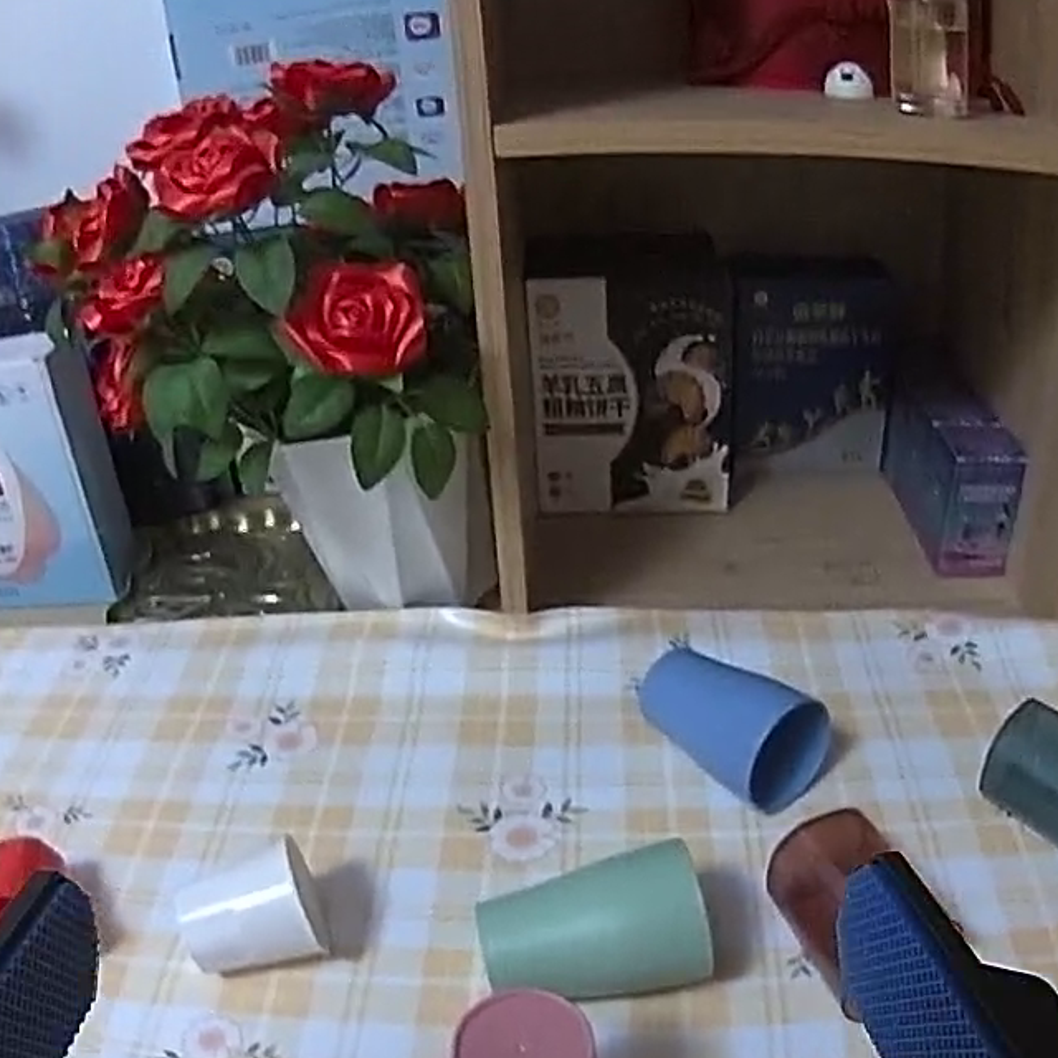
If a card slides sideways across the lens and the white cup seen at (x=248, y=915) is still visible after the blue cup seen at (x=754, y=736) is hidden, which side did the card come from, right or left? Right.
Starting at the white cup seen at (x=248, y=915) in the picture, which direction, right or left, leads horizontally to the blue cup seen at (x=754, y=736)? Right.
